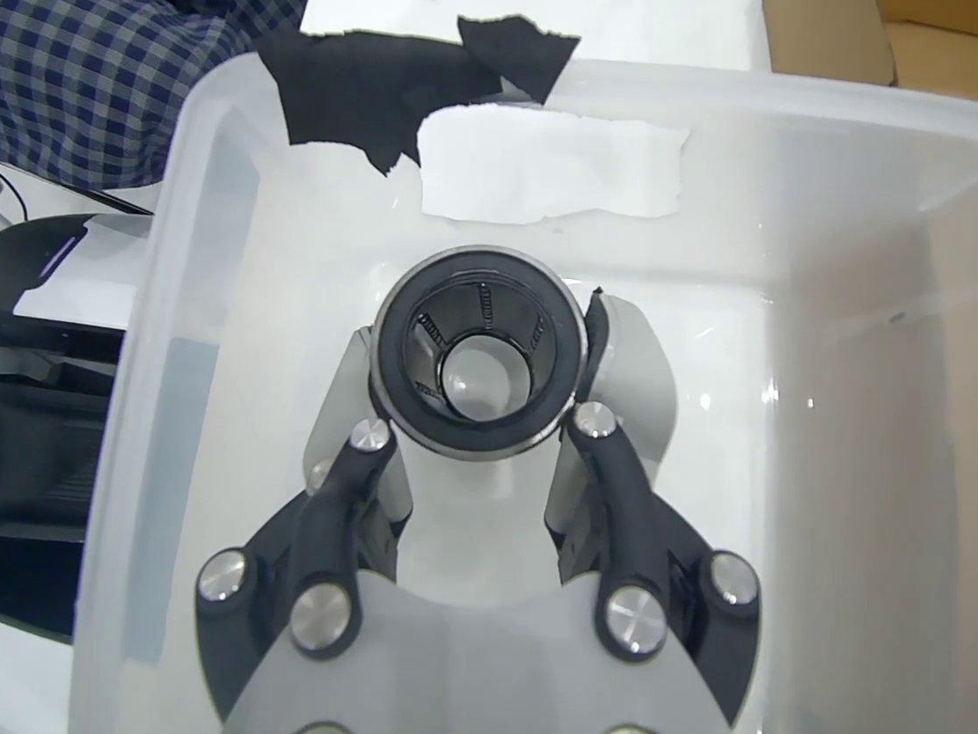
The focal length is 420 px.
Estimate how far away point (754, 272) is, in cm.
16.6
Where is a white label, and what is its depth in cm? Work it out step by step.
Position in the image: (557, 165)
Edge pixels: (421, 160), (681, 175)
Span in pixels = √((681 − 421)² + (175 − 160)²) = 260 px
Real span ≈ 7.1 cm
Distance from the camera = focal length × real span ÷ span in pixels = 420 × 7.1 ÷ 260 = 11.5 cm
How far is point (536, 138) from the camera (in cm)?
10.2
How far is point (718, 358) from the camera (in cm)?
17.0
